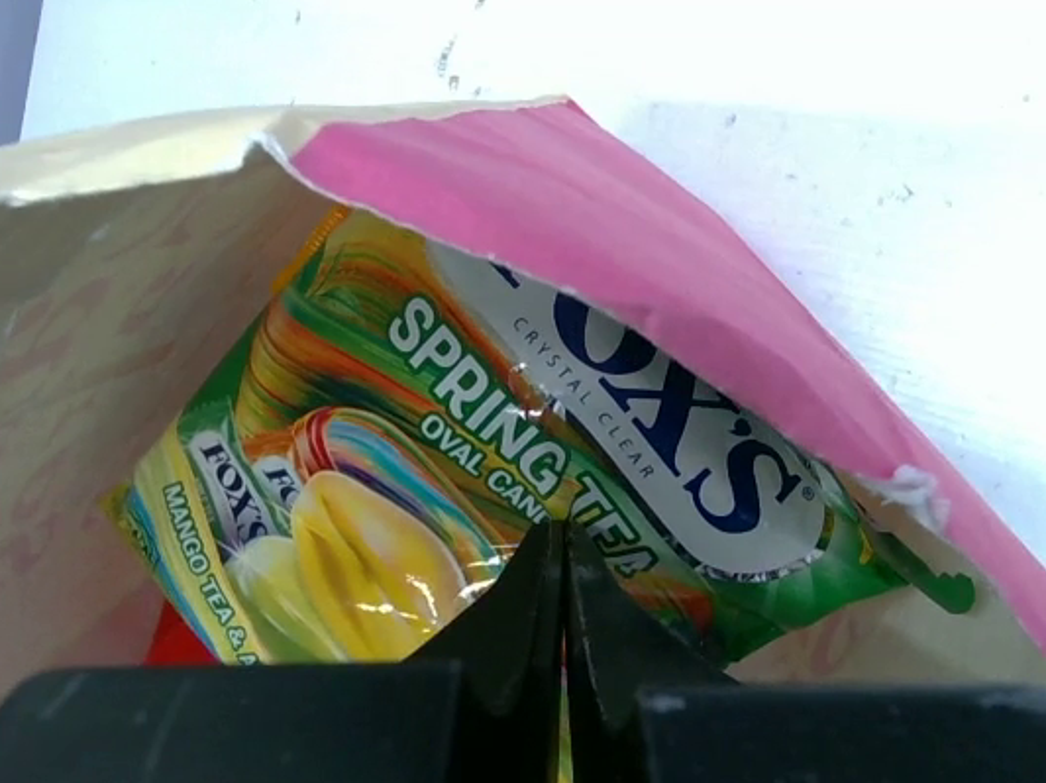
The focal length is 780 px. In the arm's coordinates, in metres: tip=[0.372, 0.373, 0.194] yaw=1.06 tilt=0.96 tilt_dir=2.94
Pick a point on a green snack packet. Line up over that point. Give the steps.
Green snack packet: at (591, 442)
Going straight down, the gripper lands at: (559, 526)
Gap right in the picture: about 0.010 m
Gap up in the picture: about 0.016 m
Picture right, in the arm's axes = (cos(yaw), sin(yaw)) = (cos(1.06), sin(1.06)) = (0.489, 0.872)
Picture up, in the arm's axes = (-sin(yaw), cos(yaw)) = (-0.872, 0.489)
Move = gap right * picture right + gap up * picture up = 0.010 * (0.489, 0.872) + 0.016 * (-0.872, 0.489) = (-0.009, 0.017) m
New position = tip + move = (0.372, 0.373) + (-0.009, 0.017) = (0.363, 0.390) m
Length of the move = sqrt((-0.009)^2 + 0.017^2) = 0.019 m
Already lined up (within 0.02 m)? 0.019 < 0.02, so yes
